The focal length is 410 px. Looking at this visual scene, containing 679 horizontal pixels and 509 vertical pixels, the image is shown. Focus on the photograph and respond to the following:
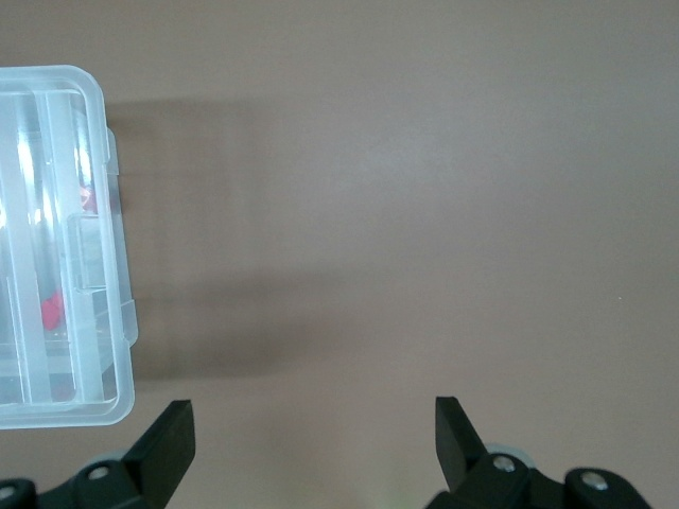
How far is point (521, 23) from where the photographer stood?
581 mm

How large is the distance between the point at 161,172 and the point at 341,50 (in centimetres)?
32.0

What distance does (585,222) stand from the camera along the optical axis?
614mm

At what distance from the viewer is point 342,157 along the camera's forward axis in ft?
1.99

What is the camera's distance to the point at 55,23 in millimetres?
589

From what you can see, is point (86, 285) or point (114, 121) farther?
point (114, 121)

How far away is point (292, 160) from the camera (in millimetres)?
610

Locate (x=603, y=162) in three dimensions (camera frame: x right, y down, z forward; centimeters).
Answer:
(38.7, -13.9, 60.3)

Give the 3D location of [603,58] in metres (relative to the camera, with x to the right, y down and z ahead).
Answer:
(0.376, -0.285, 0.586)

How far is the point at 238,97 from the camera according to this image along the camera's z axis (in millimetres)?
600

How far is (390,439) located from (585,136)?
552 millimetres

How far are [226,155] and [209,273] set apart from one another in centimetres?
18.0

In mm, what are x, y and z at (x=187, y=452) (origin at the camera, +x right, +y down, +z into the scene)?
(-56, 70, 146)

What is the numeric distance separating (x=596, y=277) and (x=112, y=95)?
776 millimetres

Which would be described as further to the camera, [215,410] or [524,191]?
[215,410]

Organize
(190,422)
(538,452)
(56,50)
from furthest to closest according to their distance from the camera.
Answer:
1. (538,452)
2. (56,50)
3. (190,422)

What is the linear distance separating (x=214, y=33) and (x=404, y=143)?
318 millimetres

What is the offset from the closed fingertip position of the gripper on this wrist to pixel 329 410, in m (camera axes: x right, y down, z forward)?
(-0.010, 0.188, 0.491)

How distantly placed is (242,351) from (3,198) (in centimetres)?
36.9

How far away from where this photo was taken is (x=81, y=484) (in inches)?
3.99

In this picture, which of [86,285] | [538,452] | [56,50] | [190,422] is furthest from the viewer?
[538,452]

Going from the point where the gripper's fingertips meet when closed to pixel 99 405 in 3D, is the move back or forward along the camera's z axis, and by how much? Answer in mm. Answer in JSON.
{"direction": "forward", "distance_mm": 317}

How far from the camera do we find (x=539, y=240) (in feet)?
2.03

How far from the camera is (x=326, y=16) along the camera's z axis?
58.3 cm

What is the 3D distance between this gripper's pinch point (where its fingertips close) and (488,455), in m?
0.07

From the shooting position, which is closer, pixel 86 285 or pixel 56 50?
pixel 86 285

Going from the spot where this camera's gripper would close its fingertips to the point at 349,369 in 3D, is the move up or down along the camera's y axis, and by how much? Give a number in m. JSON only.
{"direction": "down", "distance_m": 0.119}
